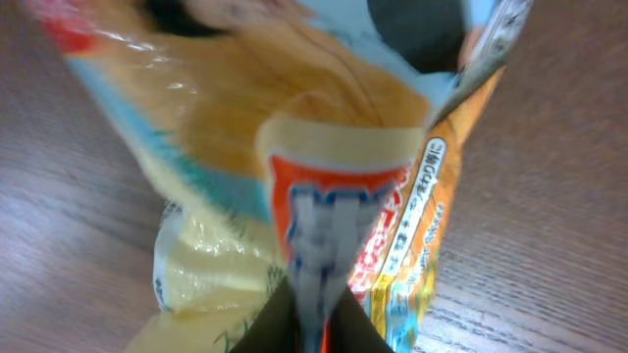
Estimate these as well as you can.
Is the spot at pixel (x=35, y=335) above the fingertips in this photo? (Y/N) N
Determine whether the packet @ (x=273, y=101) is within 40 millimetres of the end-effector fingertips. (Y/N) N
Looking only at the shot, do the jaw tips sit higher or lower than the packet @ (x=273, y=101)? lower
